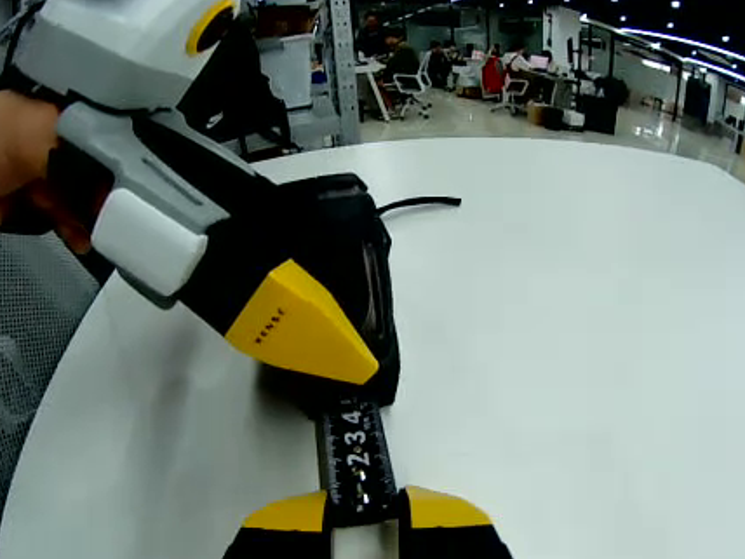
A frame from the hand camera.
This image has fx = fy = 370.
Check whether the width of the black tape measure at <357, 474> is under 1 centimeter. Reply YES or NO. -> NO
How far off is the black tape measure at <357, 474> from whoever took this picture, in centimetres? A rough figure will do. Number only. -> 12
